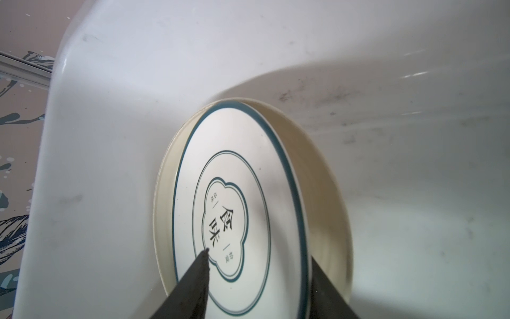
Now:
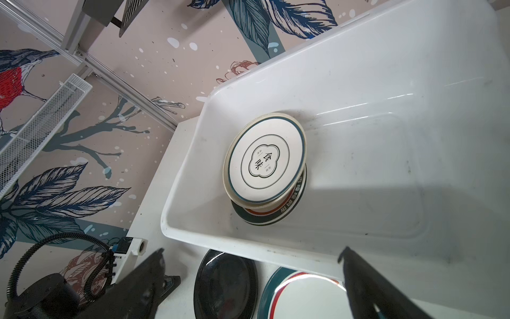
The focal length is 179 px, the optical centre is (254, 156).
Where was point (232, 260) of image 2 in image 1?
out of view
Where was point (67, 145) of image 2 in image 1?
out of view
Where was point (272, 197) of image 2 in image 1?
out of view
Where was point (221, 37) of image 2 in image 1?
out of view
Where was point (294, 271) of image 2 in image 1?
out of view
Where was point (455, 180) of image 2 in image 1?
out of view
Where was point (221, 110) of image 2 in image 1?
[108, 99]
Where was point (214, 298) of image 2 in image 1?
out of view
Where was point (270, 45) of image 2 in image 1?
out of view
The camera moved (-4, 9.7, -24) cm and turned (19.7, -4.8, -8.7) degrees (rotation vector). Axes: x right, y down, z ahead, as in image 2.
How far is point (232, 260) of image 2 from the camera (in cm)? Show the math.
Match in image 1: out of view, so can't triangulate
Depth ≈ 34.8 cm
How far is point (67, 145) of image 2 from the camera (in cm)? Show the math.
Match in image 1: out of view, so can't triangulate
Depth ≈ 59.3 cm
